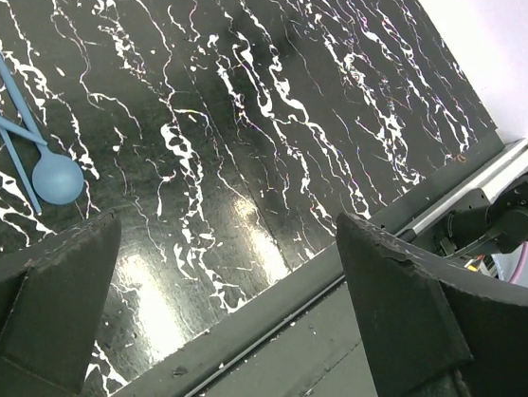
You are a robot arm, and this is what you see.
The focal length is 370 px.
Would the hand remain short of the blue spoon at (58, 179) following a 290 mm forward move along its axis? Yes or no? no
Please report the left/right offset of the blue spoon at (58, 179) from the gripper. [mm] 156 mm to the left
